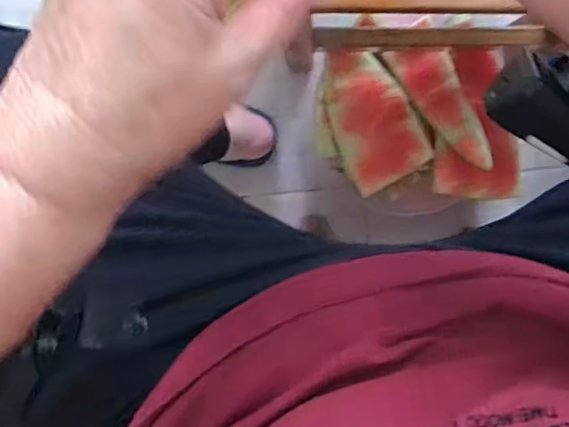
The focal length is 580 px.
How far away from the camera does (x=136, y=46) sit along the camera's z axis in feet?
0.561

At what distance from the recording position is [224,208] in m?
0.450

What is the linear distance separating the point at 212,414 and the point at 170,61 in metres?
0.204

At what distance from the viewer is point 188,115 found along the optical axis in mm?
190

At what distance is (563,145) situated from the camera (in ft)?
0.755

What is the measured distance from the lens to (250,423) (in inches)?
11.75

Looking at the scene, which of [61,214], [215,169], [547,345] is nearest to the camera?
[61,214]

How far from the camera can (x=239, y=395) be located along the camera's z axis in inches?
12.43

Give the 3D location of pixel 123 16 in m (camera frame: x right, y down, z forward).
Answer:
(-0.046, -0.058, 0.167)

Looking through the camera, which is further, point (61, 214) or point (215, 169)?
point (215, 169)

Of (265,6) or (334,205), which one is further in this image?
(334,205)

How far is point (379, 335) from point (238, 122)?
44.9 cm

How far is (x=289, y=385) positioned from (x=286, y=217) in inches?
21.54

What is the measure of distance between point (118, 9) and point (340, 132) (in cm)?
55.4

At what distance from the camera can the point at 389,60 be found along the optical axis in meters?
0.688

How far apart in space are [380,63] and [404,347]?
18.70 inches

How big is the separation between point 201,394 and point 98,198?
0.169 m

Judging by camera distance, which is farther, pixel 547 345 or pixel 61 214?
pixel 547 345

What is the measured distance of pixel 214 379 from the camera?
330 millimetres

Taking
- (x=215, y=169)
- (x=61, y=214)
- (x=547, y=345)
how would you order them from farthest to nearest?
(x=215, y=169)
(x=547, y=345)
(x=61, y=214)

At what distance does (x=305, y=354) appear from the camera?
1.018 ft

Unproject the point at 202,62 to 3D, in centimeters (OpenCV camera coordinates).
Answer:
(-2.5, -4.8, 18.1)

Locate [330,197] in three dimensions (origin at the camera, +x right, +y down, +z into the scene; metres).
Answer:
(0.070, -0.027, 0.838)
